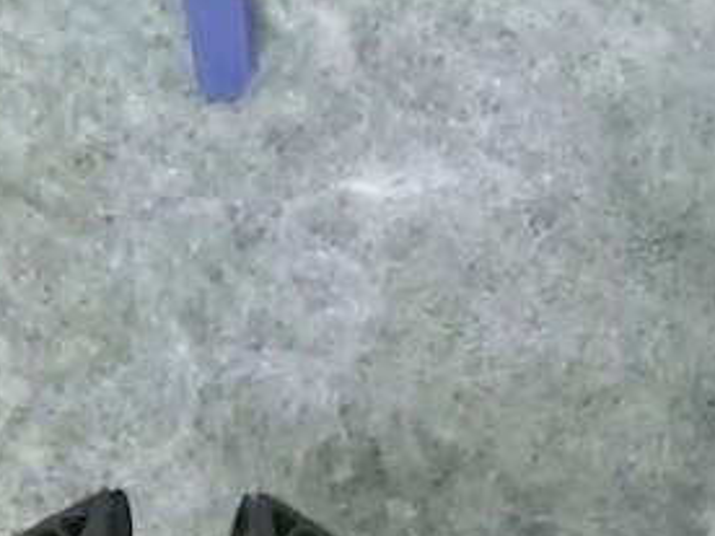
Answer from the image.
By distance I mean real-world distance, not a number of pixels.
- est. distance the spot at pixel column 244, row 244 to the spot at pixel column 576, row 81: 6 cm
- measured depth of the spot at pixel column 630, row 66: 19 cm
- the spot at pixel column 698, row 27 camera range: 19 cm
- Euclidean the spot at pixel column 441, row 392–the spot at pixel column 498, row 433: 1 cm
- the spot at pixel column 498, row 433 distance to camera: 17 cm
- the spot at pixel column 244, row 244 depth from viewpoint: 17 cm
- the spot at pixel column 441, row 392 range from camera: 17 cm
